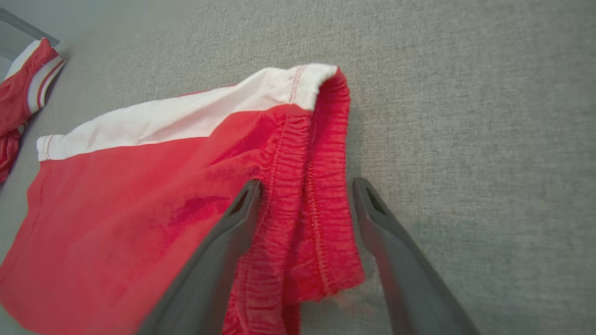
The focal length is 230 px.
- Which of the shorts at (116, 199) and the gathered waistband at (321, 153) is the camera farther from?
- The shorts.
- Please report the distance between the lens and pixel (455, 33).
- 10.8 centimeters.
- Distance of pixel (203, 257) from the lens?
- 6.6 centimeters.
- Depth check: is pixel (309, 119) in front of pixel (52, 105) from the camera's point of view? (yes/no)
- Yes.
- What's the camera's distance to pixel (85, 219)?
- 16.7 centimeters.
